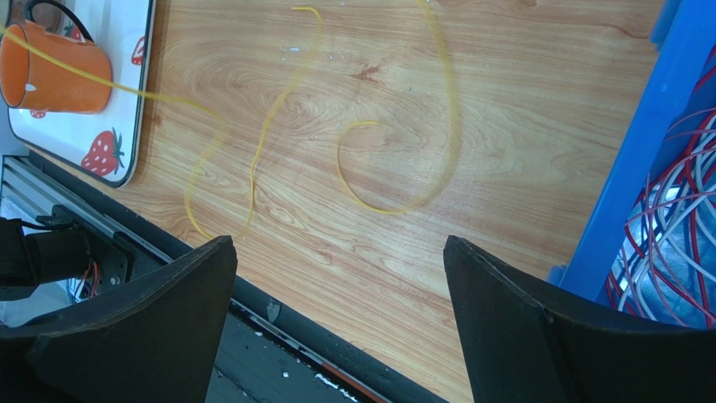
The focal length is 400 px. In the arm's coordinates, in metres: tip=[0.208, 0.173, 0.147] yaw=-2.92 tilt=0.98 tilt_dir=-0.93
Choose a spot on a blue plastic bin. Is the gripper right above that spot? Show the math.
Blue plastic bin: at (697, 19)
Where the gripper would land: (447, 219)
Gap right in the picture ≈ 0.106 m
Gap up in the picture ≈ 0.067 m
Picture right, in the arm's axes = (cos(yaw), sin(yaw)) = (cos(-2.92), sin(-2.92)) = (-0.976, -0.220)
Picture up, in the arm's axes = (-sin(yaw), cos(yaw)) = (0.220, -0.976)
Move = gap right · picture right + gap up · picture up = 0.106 · (-0.976, -0.220) + 0.067 · (0.220, -0.976) = (-0.089, -0.089) m
New position = tip + move = (0.208, 0.173) + (-0.089, -0.089) = (0.119, 0.084) m
Distance to move = √((-0.089)² + (-0.089)²) = 0.126 m
Lined up (within 0.02 m)? 0.126 ≥ 0.02, so no
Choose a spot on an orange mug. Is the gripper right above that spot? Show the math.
Orange mug: at (42, 87)
Where the gripper would land: (447, 219)
Gap right in the picture ≈ -0.404 m
Gap up in the picture ≈ 0.131 m
Picture right, in the arm's axes = (cos(yaw), sin(yaw)) = (cos(-2.92), sin(-2.92)) = (-0.976, -0.220)
Picture up, in the arm's axes = (-sin(yaw), cos(yaw)) = (0.220, -0.976)
Move = gap right · picture right + gap up · picture up = -0.404 · (-0.976, -0.220) + 0.131 · (0.220, -0.976) = (0.423, -0.039) m
New position = tip + move = (0.208, 0.173) + (0.423, -0.039) = (0.631, 0.134) m
Distance to move = √(0.423² + (-0.039)²) = 0.425 m
Lined up (within 0.02 m)? 0.425 ≥ 0.02, so no
